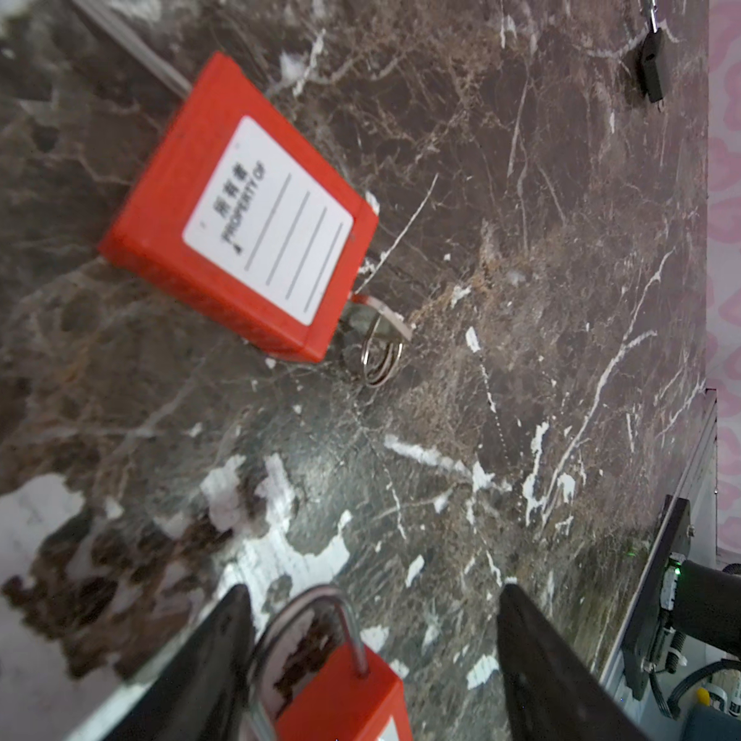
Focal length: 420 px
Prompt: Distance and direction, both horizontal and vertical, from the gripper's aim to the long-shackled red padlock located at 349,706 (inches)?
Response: left by 0.2 inches, down by 1.2 inches

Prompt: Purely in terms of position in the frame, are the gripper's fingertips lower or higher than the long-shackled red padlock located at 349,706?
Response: higher

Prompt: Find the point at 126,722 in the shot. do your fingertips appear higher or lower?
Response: higher

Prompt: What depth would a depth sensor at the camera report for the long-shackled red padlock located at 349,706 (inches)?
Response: 4.2 inches

